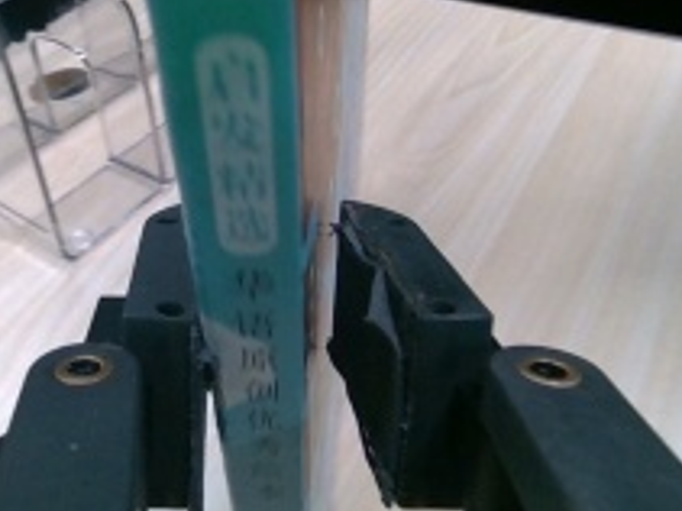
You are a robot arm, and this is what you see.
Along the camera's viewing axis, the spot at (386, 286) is 9 cm out.
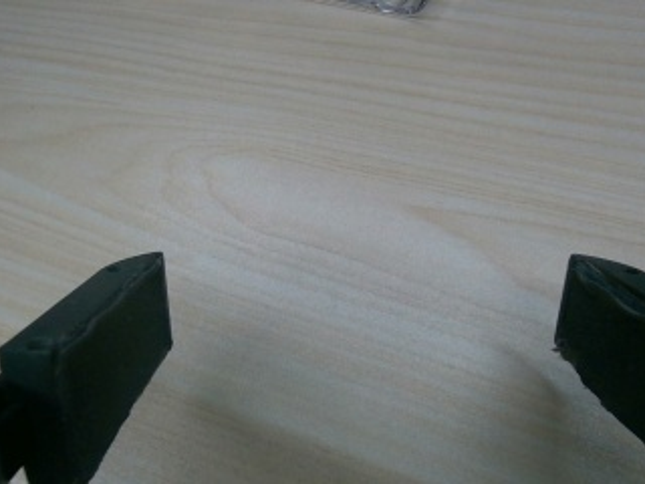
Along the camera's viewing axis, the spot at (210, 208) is 14 cm out.
